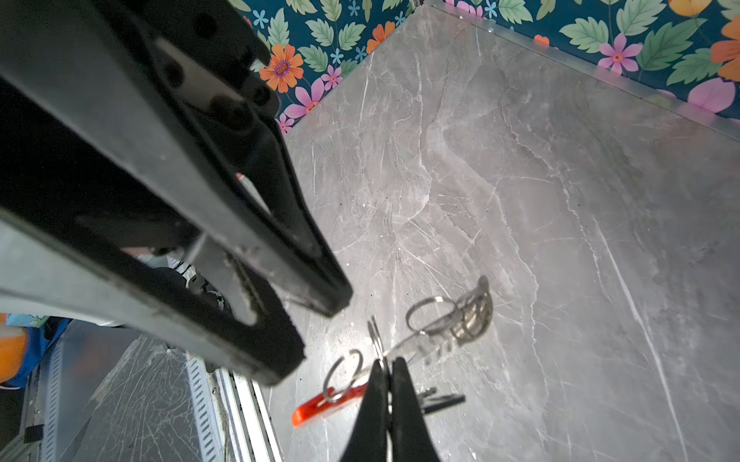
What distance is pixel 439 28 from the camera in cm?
57.0

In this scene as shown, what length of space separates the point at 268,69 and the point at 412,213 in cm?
46.9

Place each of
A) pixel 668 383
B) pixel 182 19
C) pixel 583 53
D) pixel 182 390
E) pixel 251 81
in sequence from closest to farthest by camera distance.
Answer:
pixel 182 19 → pixel 251 81 → pixel 668 383 → pixel 583 53 → pixel 182 390

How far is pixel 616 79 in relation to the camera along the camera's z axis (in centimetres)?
40.5

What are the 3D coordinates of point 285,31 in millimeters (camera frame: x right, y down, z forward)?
(-223, -391, 565)

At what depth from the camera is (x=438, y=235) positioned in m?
0.405

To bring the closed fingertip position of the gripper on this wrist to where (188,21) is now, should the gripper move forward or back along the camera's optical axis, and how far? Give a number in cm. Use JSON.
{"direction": "back", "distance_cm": 1.9}

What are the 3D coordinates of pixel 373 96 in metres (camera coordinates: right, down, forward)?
(-0.031, -0.260, 0.568)

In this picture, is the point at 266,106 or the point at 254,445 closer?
the point at 266,106

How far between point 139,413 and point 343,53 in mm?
832

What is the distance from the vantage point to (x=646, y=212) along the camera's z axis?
12.65 inches

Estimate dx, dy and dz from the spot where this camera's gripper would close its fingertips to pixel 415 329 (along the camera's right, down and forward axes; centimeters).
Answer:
(4.0, 9.1, 27.4)

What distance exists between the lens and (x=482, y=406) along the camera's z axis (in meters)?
0.311

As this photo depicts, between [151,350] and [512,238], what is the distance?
0.706m

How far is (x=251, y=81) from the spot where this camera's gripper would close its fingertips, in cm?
11.2

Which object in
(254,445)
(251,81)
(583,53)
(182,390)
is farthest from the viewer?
(182,390)

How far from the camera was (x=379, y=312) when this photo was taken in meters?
0.394

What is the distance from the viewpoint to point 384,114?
1.757 feet

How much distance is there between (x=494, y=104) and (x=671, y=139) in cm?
23.7

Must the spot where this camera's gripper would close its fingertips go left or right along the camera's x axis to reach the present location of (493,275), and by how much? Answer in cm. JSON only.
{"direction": "right", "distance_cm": 14.6}

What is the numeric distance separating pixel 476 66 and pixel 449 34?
0.394 ft

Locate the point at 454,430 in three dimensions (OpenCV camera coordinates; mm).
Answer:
(80, 234, 313)

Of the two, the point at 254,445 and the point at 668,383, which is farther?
the point at 254,445

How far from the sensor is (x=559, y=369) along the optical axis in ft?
0.979

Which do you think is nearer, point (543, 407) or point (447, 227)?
point (543, 407)

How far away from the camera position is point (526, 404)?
11.71 inches

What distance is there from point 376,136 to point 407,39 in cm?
24.9
